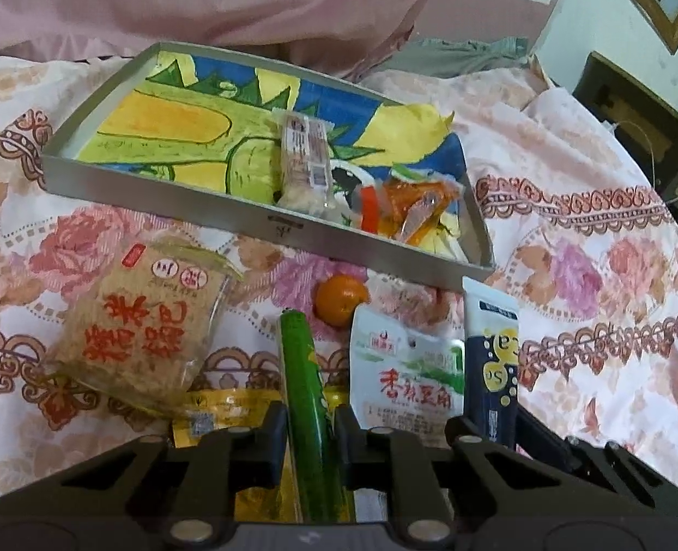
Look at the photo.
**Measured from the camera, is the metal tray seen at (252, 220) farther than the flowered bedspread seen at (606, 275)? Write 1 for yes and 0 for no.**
0

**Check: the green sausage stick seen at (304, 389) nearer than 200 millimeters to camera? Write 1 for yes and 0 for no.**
1

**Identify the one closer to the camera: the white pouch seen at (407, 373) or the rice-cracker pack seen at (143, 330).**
The rice-cracker pack

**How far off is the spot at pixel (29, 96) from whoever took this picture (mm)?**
About 266 millimeters

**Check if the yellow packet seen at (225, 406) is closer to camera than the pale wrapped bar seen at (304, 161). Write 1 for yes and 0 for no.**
1

